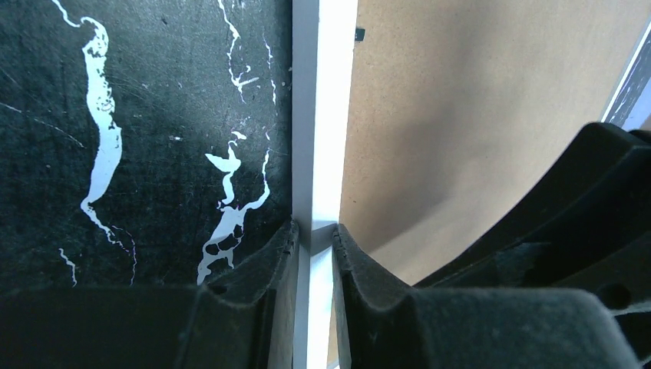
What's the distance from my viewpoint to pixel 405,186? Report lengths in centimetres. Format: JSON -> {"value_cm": 19.0}
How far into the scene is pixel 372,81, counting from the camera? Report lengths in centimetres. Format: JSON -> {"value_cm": 13.6}
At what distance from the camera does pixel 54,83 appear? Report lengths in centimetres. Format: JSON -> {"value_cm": 7.8}
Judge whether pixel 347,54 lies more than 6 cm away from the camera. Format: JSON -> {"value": true}
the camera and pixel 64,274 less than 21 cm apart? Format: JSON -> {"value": true}
